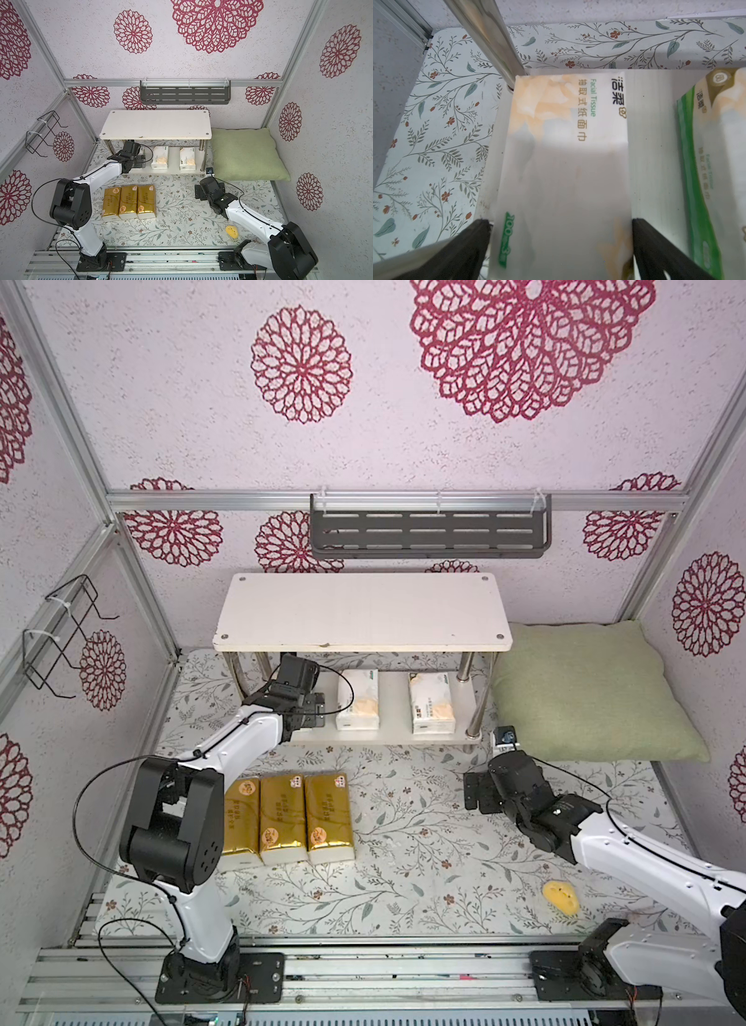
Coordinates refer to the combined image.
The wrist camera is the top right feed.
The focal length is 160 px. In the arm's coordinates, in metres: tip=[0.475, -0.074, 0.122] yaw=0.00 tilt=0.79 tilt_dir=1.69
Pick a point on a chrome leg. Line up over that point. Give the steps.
Chrome leg: at (486, 36)
Where the gripper would land: (563, 227)
Gap right in the picture ≈ -0.059 m
Gap up in the picture ≈ 0.130 m
Picture right, in the arm's axes = (cos(yaw), sin(yaw)) = (cos(0.00), sin(0.00)) = (1.000, 0.000)
Picture up, in the arm's axes = (-sin(yaw), cos(yaw)) = (0.000, 1.000)
Move = gap right · picture right + gap up · picture up = -0.059 · (1.000, 0.000) + 0.130 · (0.000, 1.000) = (-0.059, 0.130) m
Goal = tip + move = (0.475, -0.074) + (-0.059, 0.130) = (0.416, 0.056) m
Length of the move = √((-0.059)² + 0.130²) = 0.143 m
Lined up before the move (within 0.02 m)? 0.143 ≥ 0.02, so no
